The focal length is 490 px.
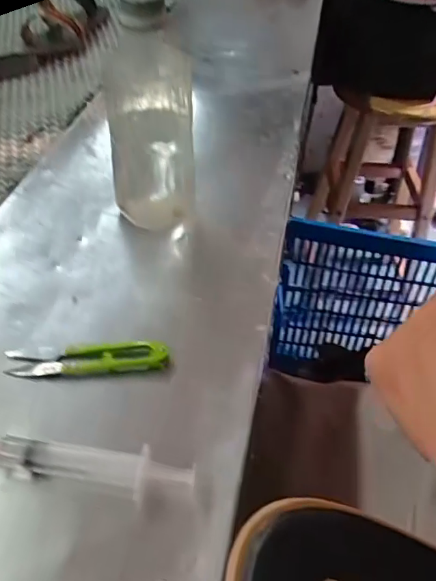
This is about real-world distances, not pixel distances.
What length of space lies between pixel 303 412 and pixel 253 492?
0.266 feet

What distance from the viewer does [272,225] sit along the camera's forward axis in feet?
1.372

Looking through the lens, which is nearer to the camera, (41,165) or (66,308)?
(66,308)

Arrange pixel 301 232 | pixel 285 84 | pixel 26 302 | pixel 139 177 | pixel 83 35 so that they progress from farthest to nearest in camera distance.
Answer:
pixel 301 232, pixel 83 35, pixel 285 84, pixel 139 177, pixel 26 302

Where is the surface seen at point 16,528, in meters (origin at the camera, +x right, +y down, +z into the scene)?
(-0.102, 0.120, 0.244)

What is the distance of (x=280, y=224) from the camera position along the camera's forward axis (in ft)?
1.375

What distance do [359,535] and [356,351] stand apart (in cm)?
104.4

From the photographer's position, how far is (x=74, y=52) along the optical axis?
28.94 inches

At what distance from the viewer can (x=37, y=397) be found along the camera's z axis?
0.971 ft

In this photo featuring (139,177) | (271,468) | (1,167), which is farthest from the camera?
(1,167)

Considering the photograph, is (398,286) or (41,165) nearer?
(41,165)

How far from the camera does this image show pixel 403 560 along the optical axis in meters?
0.169

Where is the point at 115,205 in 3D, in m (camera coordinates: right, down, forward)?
(-0.091, -0.075, 0.424)

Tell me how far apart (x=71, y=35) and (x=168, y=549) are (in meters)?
0.735

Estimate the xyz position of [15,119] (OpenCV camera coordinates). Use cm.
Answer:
(-25.1, -21.2, 59.1)

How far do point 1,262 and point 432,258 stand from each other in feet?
2.796

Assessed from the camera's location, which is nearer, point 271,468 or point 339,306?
point 271,468

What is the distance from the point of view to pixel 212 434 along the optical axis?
28.4 cm

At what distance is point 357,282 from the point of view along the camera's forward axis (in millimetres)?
1056

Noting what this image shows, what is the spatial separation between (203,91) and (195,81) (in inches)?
1.24

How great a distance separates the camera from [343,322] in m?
1.138

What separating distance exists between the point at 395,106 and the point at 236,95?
43.0 cm

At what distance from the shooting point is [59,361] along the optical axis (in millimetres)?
311
